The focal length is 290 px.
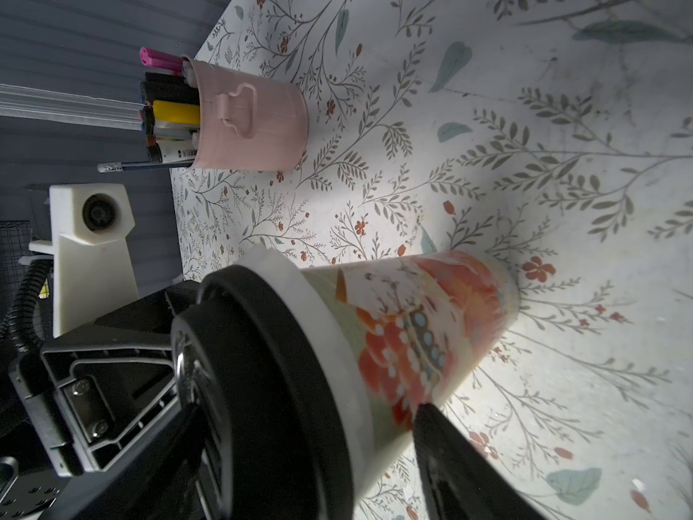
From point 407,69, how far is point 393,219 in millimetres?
107

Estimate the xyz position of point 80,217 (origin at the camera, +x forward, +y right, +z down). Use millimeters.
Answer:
(134, -136, -20)

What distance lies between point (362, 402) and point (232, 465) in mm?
34

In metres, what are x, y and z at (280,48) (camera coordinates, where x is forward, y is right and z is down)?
(0.329, -0.079, -0.230)

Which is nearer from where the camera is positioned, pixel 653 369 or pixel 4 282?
pixel 653 369

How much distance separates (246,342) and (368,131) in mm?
229

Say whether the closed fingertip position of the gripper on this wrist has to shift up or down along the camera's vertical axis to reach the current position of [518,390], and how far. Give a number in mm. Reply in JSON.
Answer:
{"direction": "down", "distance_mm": 30}

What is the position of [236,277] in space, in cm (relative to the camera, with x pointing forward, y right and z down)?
(8.3, -3.3, 0.5)

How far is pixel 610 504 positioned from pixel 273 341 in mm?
223

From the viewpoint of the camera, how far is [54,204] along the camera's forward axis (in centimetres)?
13.0

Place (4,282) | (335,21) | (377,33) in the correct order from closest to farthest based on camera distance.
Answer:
(377,33), (335,21), (4,282)

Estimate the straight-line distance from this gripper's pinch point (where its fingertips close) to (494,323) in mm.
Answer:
110

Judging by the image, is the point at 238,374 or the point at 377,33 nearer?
the point at 238,374

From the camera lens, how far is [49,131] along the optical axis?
1.816 feet

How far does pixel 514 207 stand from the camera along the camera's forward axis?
19.2cm

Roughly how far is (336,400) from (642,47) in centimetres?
20.0

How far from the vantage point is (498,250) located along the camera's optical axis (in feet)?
0.662

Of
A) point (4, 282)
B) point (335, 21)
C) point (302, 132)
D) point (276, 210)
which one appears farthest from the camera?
point (4, 282)

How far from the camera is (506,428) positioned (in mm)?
214

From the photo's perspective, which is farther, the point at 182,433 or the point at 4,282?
the point at 4,282

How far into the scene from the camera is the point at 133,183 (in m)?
0.673

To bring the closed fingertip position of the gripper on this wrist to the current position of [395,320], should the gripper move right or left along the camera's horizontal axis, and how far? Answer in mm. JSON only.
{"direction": "right", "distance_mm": 26}

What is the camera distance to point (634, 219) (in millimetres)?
159

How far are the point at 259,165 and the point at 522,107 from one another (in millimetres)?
235

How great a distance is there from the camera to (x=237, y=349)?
7.3cm

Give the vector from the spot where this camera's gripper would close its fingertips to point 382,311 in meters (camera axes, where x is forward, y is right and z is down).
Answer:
(0.003, 0.021, -0.033)

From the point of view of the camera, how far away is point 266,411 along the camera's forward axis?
70 mm
